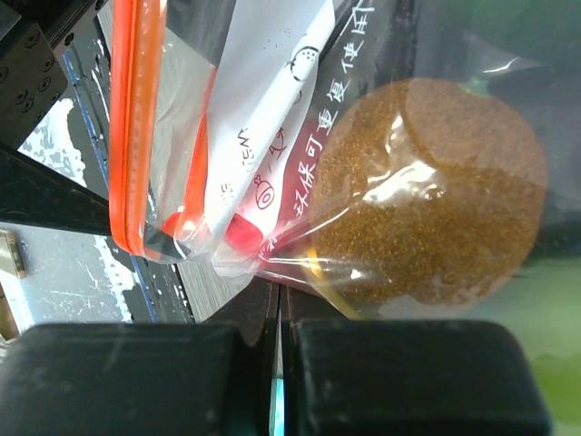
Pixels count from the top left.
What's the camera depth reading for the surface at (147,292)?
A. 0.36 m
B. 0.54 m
A. 0.36 m
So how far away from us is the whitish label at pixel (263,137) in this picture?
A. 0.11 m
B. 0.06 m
A. 0.11 m
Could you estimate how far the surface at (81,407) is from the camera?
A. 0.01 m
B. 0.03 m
B. 0.03 m
